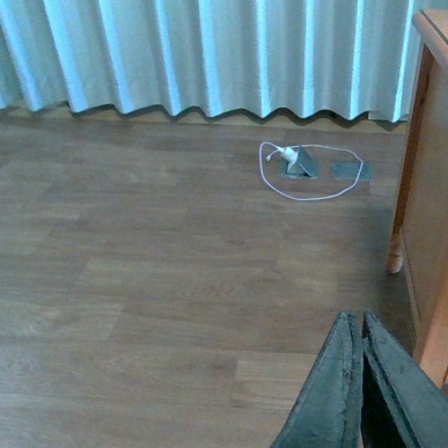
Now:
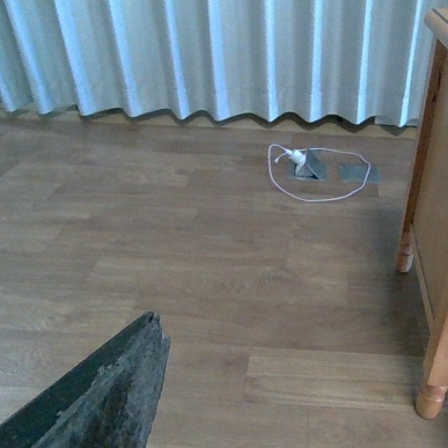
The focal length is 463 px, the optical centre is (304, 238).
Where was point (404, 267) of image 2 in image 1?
[394, 269]
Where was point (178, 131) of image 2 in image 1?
[170, 128]
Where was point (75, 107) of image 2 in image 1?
[66, 103]
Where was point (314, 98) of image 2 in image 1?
[306, 94]
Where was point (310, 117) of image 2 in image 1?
[303, 113]
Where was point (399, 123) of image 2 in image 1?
[393, 118]
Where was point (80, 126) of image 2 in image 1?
[71, 123]
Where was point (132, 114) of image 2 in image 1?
[124, 110]
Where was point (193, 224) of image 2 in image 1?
[184, 224]
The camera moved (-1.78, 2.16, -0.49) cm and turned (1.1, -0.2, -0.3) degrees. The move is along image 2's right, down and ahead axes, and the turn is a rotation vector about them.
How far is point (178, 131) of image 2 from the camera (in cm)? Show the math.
In image 1: (170, 128)
Lens distortion: small
With the camera's turn undone = (170, 128) rotated by (-1.1, 0.2, 0.3) degrees = (173, 137)
Shift in y = 137 - 131 = 6 px, too small to triangulate
Depth ≈ 169.5 cm
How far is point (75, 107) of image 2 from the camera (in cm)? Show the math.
In image 1: (66, 103)
Lens distortion: small
With the camera's turn undone = (66, 103) rotated by (-1.1, 0.2, 0.3) degrees = (70, 112)
Shift in x = 70 - 75 = -5 px, too small to triangulate
Depth ≈ 174.6 cm
